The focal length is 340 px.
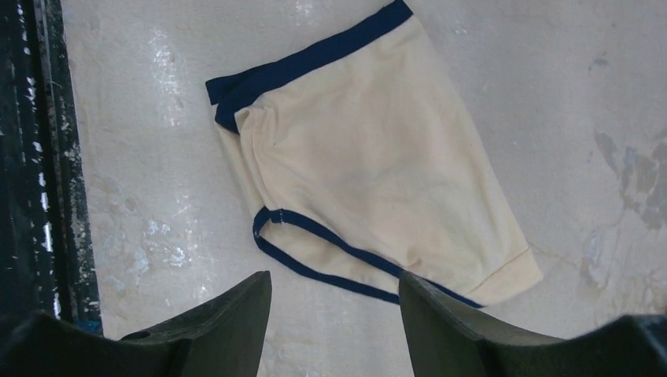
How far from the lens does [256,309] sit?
0.111 metres

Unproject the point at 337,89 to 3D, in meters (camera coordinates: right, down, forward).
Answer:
(-0.002, -0.071, 0.233)

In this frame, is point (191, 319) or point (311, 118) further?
point (311, 118)

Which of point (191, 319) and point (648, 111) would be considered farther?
point (648, 111)

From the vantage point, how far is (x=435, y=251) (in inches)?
9.70

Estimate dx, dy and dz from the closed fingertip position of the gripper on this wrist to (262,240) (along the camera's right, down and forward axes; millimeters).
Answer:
(-50, -4, 84)

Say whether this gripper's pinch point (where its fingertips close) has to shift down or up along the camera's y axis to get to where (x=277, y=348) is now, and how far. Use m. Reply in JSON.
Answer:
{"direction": "down", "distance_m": 0.073}

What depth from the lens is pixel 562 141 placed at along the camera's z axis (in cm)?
25.4

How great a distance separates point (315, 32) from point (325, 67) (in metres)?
0.024

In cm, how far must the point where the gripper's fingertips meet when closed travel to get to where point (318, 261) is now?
9.1

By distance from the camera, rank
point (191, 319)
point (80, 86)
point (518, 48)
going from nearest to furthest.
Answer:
point (191, 319) → point (80, 86) → point (518, 48)

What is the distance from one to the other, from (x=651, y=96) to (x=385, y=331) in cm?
27.1

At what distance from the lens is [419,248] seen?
0.245m

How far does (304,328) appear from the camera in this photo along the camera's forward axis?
0.239 m

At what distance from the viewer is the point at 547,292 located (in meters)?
0.259

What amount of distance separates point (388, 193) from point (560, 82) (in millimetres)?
154

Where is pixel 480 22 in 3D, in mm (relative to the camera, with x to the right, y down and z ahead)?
(101, -122, 242)

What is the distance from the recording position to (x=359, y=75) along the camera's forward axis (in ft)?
0.768

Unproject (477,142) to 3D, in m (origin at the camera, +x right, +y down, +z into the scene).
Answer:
(0.100, -0.036, 0.246)

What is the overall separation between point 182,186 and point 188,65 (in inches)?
3.12

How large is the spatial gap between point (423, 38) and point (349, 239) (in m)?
0.150

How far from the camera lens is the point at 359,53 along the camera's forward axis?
0.233 m

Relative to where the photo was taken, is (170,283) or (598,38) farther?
(598,38)

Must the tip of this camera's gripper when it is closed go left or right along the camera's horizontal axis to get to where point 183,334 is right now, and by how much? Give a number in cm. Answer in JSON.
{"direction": "left", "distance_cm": 3.0}

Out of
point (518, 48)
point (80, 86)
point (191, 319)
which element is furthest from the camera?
point (518, 48)

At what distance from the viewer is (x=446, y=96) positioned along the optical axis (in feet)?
0.793
